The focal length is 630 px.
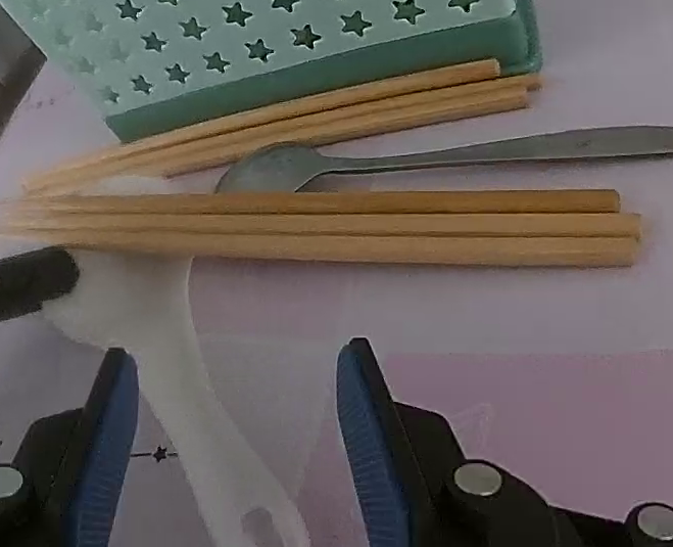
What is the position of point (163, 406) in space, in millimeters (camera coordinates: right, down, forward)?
(-51, 40, 181)

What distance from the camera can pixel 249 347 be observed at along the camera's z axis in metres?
0.182

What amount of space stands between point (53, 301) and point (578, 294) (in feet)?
0.590

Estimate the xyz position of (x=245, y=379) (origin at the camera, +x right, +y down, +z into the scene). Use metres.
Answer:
(-0.025, 0.030, 0.175)

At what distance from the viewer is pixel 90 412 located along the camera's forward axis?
9.3 centimetres

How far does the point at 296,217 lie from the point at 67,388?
0.099 meters

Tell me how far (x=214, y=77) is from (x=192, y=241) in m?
0.067

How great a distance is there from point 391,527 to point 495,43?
0.524 feet

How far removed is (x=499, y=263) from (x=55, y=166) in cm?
22.3

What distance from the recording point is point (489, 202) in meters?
0.168

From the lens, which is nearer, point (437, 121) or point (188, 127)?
point (437, 121)

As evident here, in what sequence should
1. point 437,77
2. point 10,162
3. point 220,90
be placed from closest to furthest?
1. point 437,77
2. point 220,90
3. point 10,162

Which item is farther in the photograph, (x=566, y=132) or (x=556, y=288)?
(x=566, y=132)

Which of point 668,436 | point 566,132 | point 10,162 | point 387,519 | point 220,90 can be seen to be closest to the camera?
point 387,519

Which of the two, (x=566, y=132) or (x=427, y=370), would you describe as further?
(x=566, y=132)

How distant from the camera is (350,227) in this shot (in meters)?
0.179

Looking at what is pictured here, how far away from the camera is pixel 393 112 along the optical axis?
20.2cm

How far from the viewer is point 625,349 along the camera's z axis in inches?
5.37

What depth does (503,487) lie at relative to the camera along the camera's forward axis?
0.271 feet

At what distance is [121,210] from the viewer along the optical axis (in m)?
0.225

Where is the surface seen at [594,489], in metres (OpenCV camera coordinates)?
(0.057, 0.047, 0.122)

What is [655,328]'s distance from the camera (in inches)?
5.34
